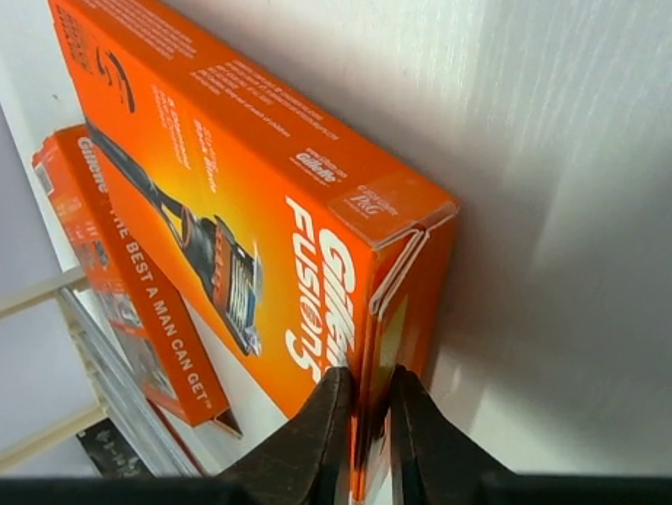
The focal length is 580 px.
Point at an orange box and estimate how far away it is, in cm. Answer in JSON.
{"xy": [146, 311], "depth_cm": 31.0}
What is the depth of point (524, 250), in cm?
11.9
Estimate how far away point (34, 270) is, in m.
0.601
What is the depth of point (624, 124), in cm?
9.2
